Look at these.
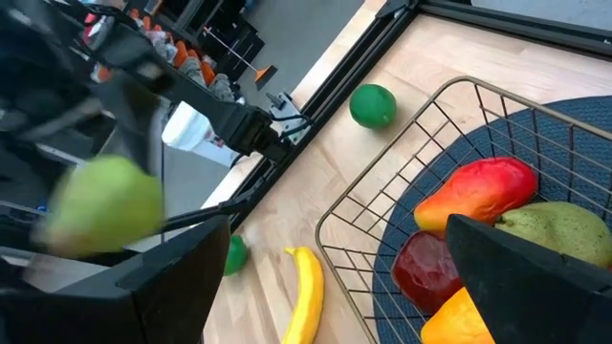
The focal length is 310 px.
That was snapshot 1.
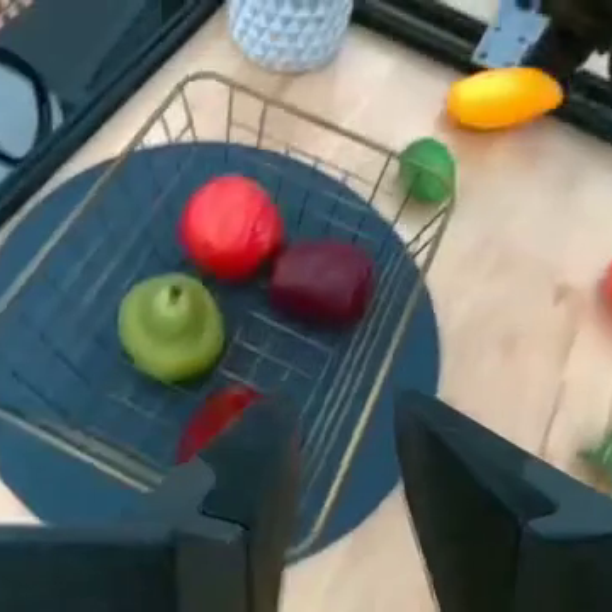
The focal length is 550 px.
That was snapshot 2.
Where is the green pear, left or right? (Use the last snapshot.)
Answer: Left
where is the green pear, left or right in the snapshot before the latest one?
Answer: Right
